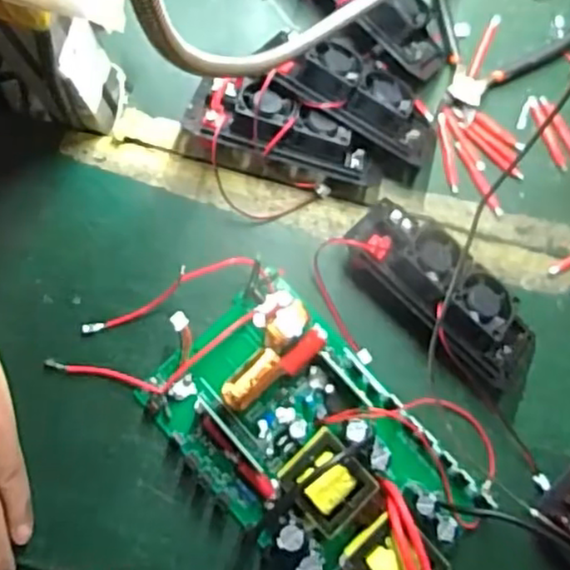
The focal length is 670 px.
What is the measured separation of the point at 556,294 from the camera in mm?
501

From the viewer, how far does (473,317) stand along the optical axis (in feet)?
1.499

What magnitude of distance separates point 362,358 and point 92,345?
0.190 metres

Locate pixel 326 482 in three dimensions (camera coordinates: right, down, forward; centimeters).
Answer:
(2.5, 11.9, 44.4)

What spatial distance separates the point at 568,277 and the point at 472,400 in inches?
4.51

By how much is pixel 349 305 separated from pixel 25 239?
0.242 m

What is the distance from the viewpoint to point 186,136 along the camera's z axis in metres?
0.481

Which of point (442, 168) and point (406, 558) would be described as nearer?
point (406, 558)

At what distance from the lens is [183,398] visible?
1.547 feet

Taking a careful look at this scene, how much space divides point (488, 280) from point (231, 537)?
0.245 meters

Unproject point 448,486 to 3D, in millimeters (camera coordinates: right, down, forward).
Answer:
(107, 130, 481)

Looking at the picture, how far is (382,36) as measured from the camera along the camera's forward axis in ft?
1.526

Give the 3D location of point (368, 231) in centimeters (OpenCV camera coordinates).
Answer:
(5.8, -3.9, 47.0)

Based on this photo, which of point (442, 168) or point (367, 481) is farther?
point (442, 168)

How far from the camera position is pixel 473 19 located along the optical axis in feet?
1.676

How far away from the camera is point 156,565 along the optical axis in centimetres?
47.2

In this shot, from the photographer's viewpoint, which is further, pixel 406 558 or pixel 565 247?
pixel 565 247

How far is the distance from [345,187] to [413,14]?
13.8 cm

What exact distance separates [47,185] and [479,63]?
1.123 ft

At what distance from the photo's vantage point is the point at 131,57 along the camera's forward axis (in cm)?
46.8

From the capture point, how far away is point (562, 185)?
1.667 ft
